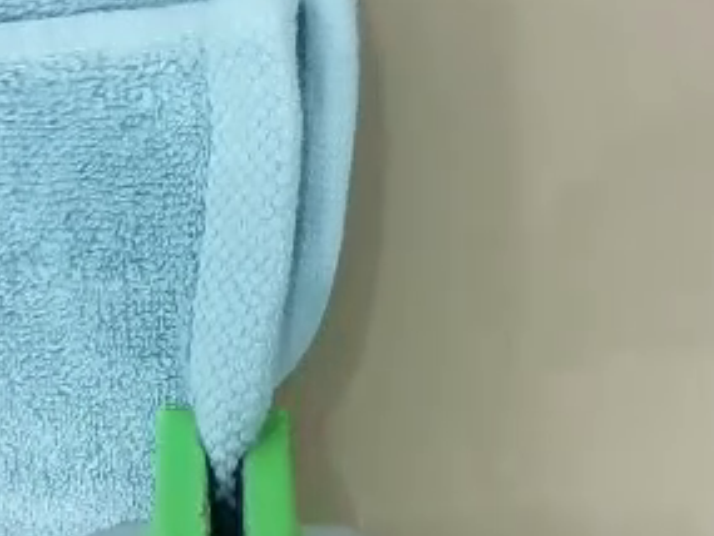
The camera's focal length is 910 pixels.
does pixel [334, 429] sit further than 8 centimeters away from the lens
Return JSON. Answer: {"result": true}
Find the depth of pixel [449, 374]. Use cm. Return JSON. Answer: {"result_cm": 17.7}
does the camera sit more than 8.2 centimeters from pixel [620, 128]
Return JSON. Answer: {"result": true}
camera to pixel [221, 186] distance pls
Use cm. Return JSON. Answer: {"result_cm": 13.6}
